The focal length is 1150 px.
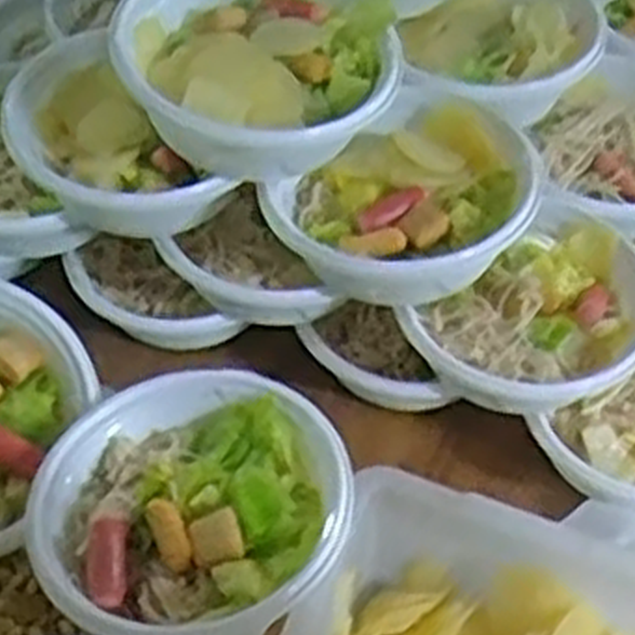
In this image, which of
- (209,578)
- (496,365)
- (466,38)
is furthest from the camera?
(466,38)

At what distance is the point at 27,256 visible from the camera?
2.701 ft

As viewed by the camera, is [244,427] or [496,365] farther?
[496,365]

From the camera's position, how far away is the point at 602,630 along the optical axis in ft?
2.232

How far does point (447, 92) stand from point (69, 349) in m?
0.292

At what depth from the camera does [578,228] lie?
786mm

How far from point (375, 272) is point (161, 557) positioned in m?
0.212

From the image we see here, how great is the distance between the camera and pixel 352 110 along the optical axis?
2.308 ft

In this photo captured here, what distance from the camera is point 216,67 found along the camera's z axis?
2.223 ft

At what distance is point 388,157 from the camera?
72.9 cm

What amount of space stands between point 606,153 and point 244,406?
0.367 meters

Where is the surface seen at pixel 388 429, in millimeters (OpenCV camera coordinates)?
(52, 82, 842)

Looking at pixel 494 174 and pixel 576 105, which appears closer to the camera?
pixel 494 174

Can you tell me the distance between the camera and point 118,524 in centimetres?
60.0

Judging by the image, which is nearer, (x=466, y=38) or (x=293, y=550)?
(x=293, y=550)

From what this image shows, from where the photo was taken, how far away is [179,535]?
1.949ft

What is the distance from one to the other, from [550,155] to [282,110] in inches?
9.78

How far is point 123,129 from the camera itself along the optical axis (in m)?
0.724

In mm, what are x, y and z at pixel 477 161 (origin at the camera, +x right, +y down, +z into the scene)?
(103, -100, 748)

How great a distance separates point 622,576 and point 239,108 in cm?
35.4

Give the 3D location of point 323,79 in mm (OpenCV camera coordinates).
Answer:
(3, -142, 696)

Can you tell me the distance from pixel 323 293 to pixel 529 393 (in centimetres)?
14.6

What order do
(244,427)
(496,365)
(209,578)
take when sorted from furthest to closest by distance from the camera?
(496,365), (244,427), (209,578)
